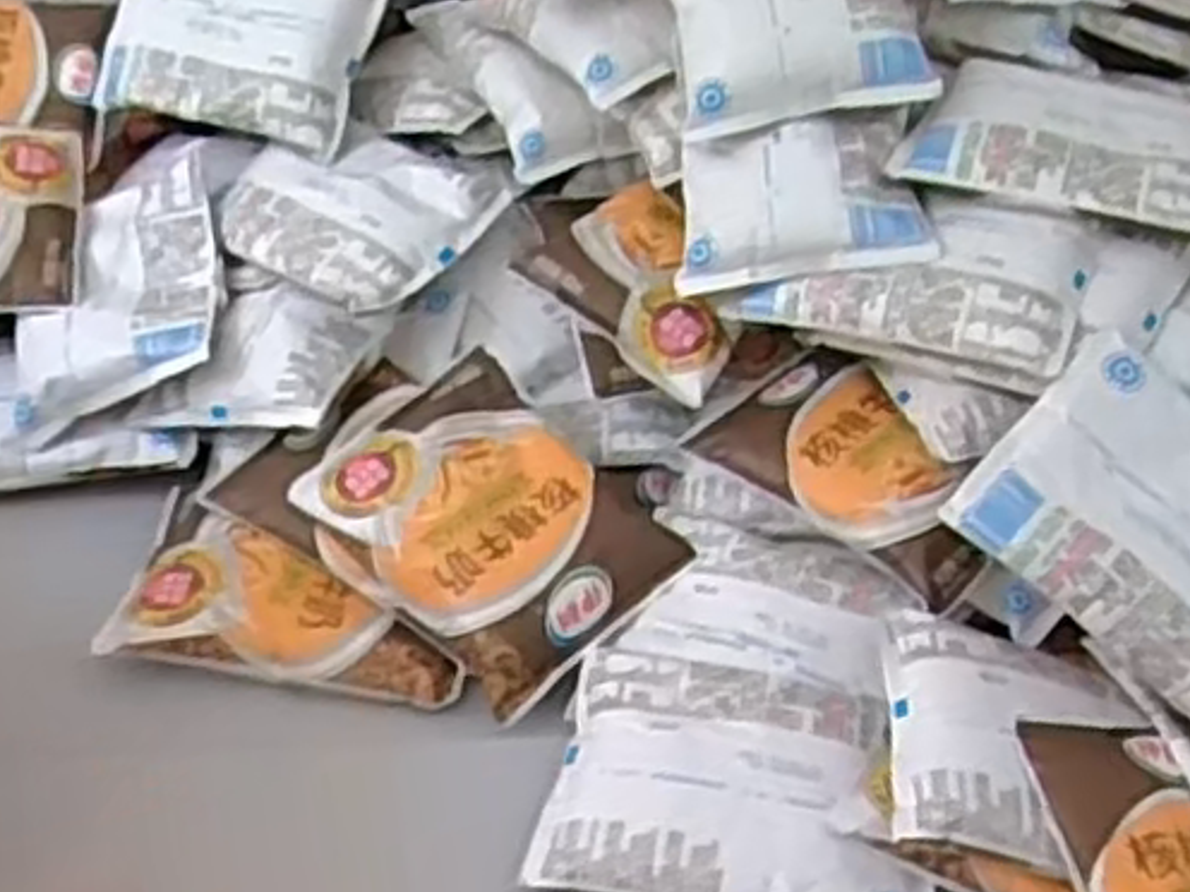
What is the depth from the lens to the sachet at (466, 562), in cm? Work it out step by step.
Edge pixels: (351, 437), (572, 671)
Real size across the line of sight ≈ 12.3 cm
Size in the image = √((572 − 351)² + (671 − 437)²) = 322 px
Focal length ≈ 1550 px
Depth = focal length × real size ÷ size in the image = 1550 × 12.3 ÷ 322 = 59.2 cm
